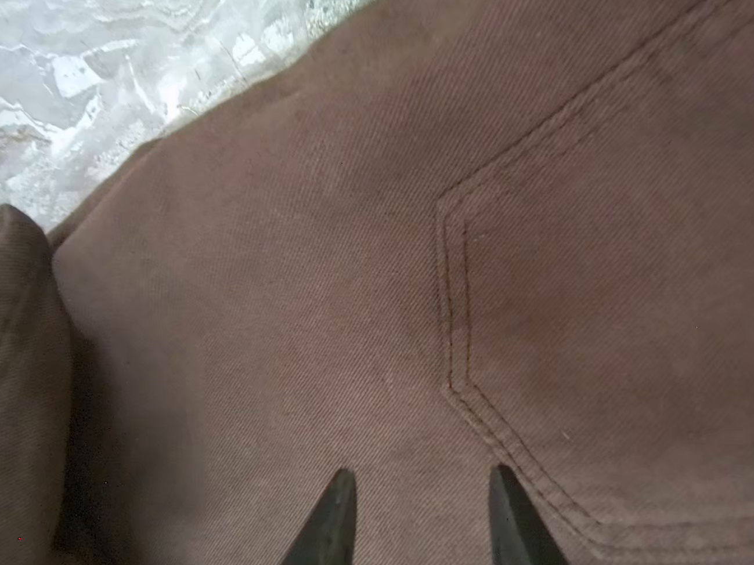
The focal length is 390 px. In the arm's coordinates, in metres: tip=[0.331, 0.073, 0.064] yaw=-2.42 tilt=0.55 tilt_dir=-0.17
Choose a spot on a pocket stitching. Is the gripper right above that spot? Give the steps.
Pocket stitching: pixel (455, 299)
Spot straight below the gripper: (456, 423)
Gap right in the picture ≈ 0.000 m
Gap up in the picture ≈ 0.040 m
Picture right, in the arm's axes = (cos(yaw), sin(yaw)) = (cos(-2.42), sin(-2.42)) = (-0.751, -0.661)
Picture up, in the arm's axes = (-sin(yaw), cos(yaw)) = (0.661, -0.751)
Move = gap right × picture right + gap up × picture up = 0.000 × (-0.751, -0.661) + 0.040 × (0.661, -0.751) = (0.026, -0.030) m
Target = tip + move = (0.331, 0.073) + (0.026, -0.030) = (0.357, 0.043) m
Distance to move = √(0.026² + (-0.030)²) = 0.040 m
Lined up (within 0.02 m)? 0.040 ≥ 0.02, so no
